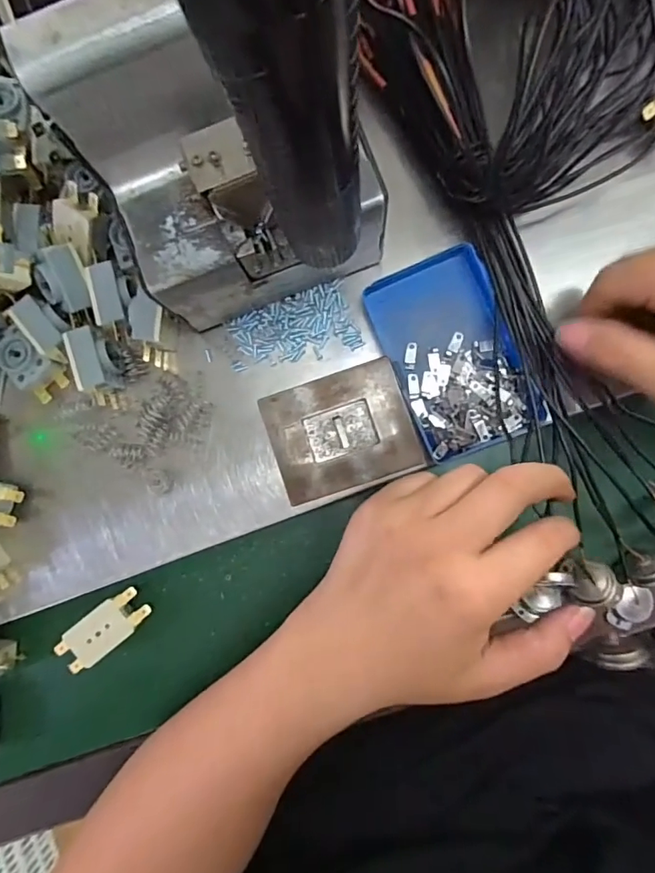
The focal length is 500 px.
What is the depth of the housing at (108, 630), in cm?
31.5
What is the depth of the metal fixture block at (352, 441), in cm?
29.1
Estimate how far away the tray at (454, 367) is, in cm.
29.3
